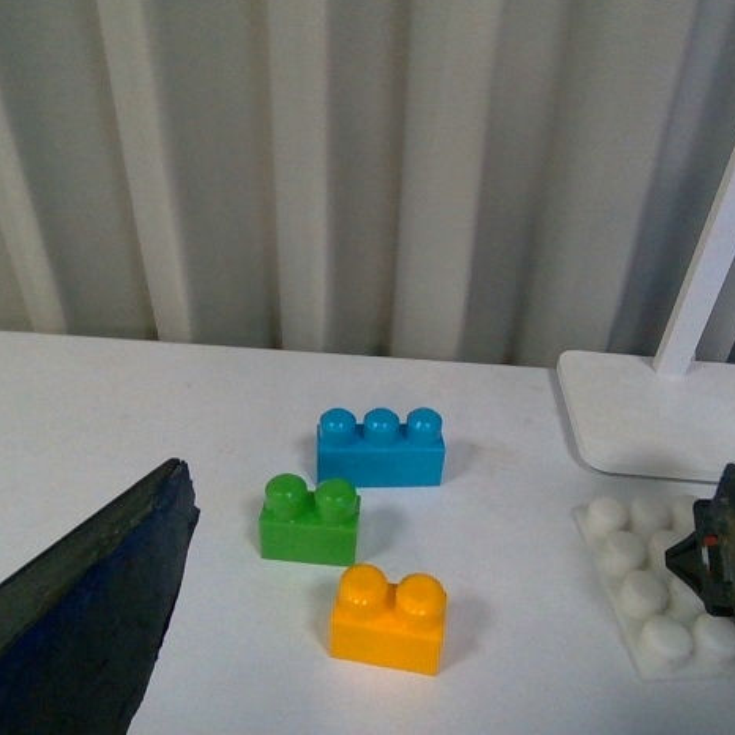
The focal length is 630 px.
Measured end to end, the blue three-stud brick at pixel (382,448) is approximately 9.7 cm.
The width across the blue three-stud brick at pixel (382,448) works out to 6.3 cm.
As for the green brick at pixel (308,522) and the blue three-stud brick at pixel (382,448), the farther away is the blue three-stud brick.
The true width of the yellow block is 6.3 cm.
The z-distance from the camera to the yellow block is 35.3 cm.
